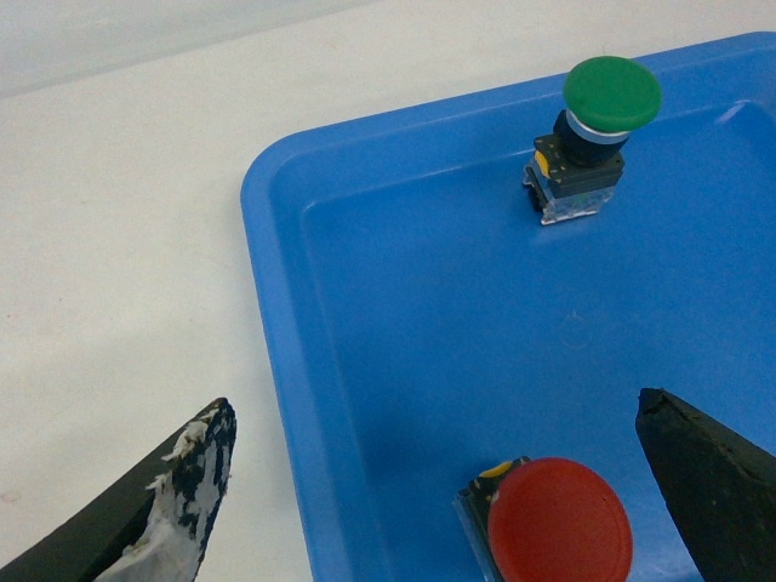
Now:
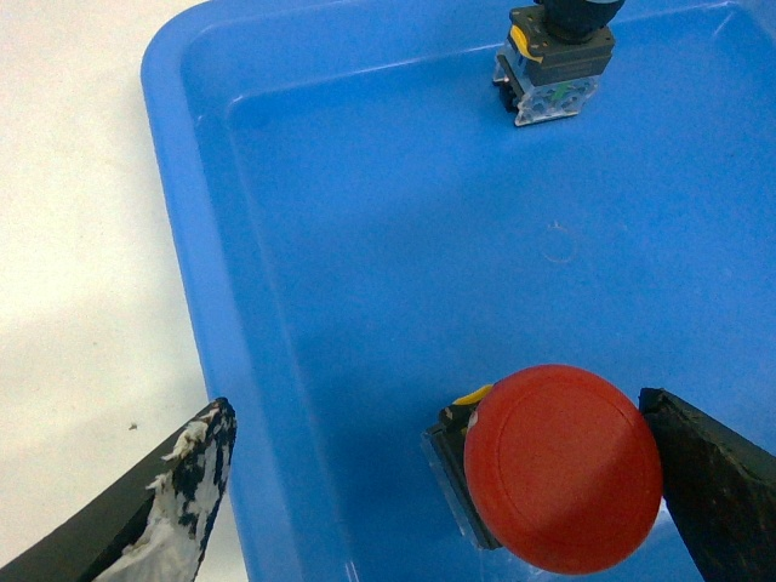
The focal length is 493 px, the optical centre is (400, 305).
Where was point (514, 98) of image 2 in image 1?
[540, 202]
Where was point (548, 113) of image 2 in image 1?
[570, 214]
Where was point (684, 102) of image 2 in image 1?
[697, 198]
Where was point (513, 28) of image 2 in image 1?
[537, 153]
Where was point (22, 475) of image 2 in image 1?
hidden
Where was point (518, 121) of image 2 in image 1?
[544, 221]
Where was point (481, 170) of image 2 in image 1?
[511, 264]
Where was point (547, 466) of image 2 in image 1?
[535, 540]
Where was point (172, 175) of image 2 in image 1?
[264, 281]
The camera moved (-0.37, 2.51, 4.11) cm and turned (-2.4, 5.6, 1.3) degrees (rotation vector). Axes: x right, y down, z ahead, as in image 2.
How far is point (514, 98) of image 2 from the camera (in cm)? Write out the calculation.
In image 1: (540, 202)
Lens distortion: small
Without the rotation = (540, 202) rotated by (2.4, -5.6, -1.3) degrees = (488, 180)
Shift in y = 180 - 98 = 82 px
Pixels from centre = 180 - 305 = -125 px
Depth = (focal length * move down - pixels from centre * move ahead) / shift = (493 * 2.51 - (-125) * 4.11) / 82 = (1237.43 - (-513.75)) / 82 = 1751.18 / 82 = 21.4 cm
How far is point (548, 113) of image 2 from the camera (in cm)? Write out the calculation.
In image 1: (570, 214)
Lens distortion: small
Without the rotation = (570, 214) rotated by (2.4, -5.6, -1.3) degrees = (517, 192)
Shift in y = 192 - 113 = 79 px
Pixels from centre = 192 - 305 = -113 px
Depth = (focal length * move down - pixels from centre * move ahead) / shift = (493 * 2.51 - (-113) * 4.11) / 79 = (1237.43 - (-464.43)) / 79 = 1701.86 / 79 = 21.5 cm
